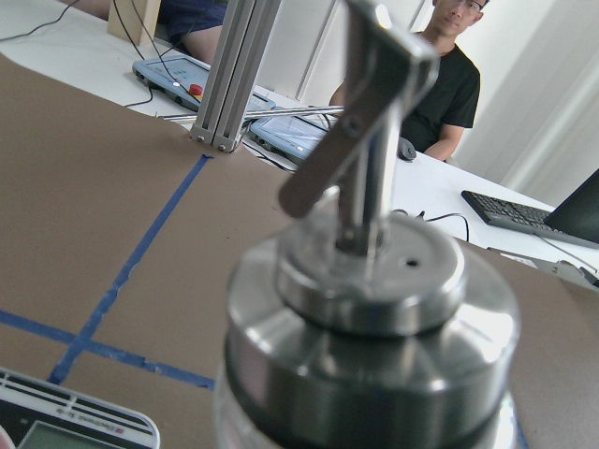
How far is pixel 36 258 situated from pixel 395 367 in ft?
1.175

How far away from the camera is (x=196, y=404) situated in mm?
318

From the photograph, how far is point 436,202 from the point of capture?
3.533 feet

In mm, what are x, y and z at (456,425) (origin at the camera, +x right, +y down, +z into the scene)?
(43, 56, 119)

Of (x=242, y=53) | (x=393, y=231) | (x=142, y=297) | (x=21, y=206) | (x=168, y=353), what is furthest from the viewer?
(x=242, y=53)

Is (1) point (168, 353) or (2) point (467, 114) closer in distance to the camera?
(1) point (168, 353)

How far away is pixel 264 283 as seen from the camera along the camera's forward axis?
14.1 cm

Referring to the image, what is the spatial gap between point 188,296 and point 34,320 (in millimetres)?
122

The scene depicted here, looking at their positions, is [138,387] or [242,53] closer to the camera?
[138,387]

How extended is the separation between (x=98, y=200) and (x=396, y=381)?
0.426 m

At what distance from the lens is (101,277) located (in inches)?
14.97

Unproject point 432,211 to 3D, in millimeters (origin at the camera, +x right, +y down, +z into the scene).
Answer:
(311, -26, 1017)

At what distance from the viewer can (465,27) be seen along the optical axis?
161.0 cm

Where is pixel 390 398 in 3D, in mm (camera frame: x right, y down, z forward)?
(23, 45, 112)

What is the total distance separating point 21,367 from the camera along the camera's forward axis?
0.965ft

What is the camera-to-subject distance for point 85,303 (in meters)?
0.353

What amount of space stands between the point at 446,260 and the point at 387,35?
0.226 feet

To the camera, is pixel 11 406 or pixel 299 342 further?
pixel 11 406

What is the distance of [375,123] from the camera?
11.9 centimetres

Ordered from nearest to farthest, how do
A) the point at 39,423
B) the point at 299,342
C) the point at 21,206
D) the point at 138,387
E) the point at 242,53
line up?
the point at 299,342, the point at 39,423, the point at 138,387, the point at 21,206, the point at 242,53

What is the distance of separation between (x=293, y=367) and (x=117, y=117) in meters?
0.591

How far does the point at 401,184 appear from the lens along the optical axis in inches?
42.65

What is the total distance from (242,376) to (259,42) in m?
0.510
